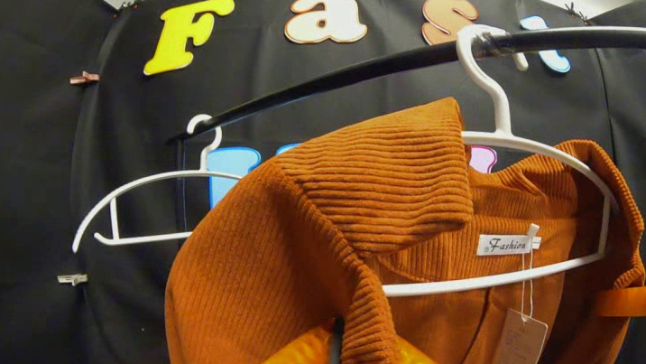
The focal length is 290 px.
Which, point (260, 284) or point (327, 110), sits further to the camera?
point (327, 110)

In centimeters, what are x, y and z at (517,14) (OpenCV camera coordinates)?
(69.0, -70.9, 70.9)

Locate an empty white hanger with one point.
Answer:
[132, 208]

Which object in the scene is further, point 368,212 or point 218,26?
point 218,26

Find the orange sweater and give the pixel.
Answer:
[322, 235]

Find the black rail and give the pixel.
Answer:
(349, 78)

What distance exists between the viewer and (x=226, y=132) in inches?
28.50

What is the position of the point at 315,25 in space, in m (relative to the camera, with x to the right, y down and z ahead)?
(-0.033, -0.524, 0.740)

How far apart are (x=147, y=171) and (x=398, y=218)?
859 millimetres

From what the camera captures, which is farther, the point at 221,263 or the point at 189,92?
the point at 189,92

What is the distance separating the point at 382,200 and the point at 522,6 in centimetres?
123.0

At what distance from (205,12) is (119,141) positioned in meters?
0.56

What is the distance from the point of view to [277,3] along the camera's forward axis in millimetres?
753

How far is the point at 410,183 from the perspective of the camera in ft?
0.33

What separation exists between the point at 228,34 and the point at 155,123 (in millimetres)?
375

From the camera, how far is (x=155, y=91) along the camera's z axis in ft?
2.49

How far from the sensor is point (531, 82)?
0.68m

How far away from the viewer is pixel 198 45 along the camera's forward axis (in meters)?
0.76

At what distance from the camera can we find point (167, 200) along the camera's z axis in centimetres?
74.4

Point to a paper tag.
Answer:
[519, 350]

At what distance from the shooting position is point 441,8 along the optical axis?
720mm
